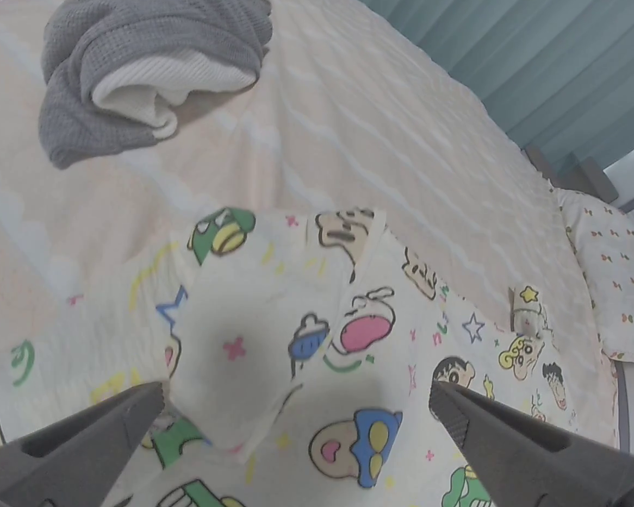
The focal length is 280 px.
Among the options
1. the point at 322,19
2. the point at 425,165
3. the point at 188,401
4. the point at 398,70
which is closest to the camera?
the point at 188,401

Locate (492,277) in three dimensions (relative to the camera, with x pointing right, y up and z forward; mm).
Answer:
(197, -28, 290)

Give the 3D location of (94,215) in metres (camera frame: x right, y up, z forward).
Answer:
(-0.104, 0.018, 0.108)

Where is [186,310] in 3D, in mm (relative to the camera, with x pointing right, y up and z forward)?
(-54, -24, 108)

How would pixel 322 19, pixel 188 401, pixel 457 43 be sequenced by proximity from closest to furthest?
1. pixel 188 401
2. pixel 322 19
3. pixel 457 43

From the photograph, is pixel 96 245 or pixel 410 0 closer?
pixel 96 245

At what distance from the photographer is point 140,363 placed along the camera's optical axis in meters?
0.094

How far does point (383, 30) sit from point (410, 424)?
91.5cm

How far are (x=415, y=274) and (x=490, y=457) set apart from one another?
14.9cm

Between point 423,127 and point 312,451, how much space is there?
42.5 cm

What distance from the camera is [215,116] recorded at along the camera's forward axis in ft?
0.604

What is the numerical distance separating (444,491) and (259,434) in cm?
13.2

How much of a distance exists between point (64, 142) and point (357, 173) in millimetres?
214

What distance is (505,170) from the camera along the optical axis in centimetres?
58.6

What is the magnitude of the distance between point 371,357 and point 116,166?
178 mm

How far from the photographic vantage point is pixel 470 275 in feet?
0.862

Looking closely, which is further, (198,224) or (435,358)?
(435,358)

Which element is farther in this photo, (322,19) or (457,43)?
(457,43)

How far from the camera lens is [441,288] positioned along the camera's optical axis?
215 millimetres

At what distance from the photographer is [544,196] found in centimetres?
76.0

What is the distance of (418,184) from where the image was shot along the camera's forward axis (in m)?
0.292

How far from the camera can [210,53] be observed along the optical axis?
0.517ft

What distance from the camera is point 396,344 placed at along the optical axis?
16.1 cm
